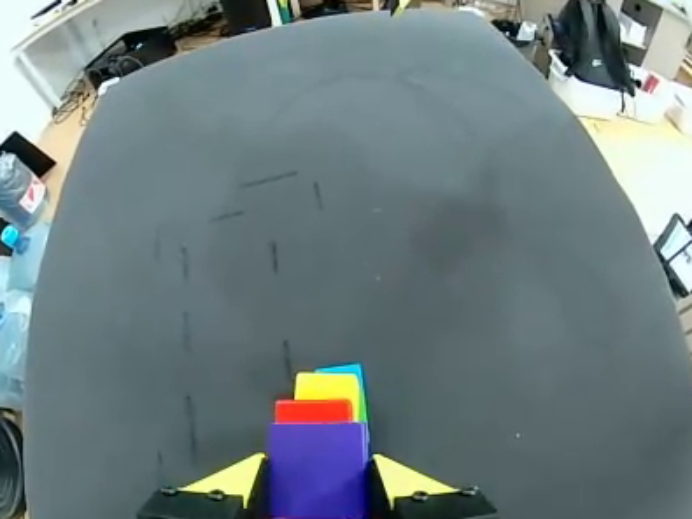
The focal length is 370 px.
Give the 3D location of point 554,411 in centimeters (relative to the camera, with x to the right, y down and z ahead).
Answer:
(16.2, 10.7, 23.2)

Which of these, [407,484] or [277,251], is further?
[277,251]

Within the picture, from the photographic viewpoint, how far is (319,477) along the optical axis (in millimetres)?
98

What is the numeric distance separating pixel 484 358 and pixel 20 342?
1.162 m

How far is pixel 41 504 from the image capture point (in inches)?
8.01

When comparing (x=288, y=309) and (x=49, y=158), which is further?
(x=49, y=158)

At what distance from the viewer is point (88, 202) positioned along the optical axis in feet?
1.234

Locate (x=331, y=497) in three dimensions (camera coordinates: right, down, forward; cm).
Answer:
(-0.3, 7.2, 9.6)

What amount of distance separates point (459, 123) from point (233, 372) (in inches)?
13.40

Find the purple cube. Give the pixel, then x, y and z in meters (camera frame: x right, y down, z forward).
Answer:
[317,472], at (-0.008, 0.065, 0.099)

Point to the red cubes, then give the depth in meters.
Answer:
(312, 411), 0.140 meters

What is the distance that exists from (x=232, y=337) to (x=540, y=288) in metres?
0.258

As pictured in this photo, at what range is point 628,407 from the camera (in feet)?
0.734

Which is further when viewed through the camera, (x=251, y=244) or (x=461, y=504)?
(x=251, y=244)

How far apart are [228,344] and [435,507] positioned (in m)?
0.233

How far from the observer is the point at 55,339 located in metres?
0.289

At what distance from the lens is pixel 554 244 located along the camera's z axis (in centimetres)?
30.0

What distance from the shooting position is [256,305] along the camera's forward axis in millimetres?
290

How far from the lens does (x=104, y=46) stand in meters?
2.236
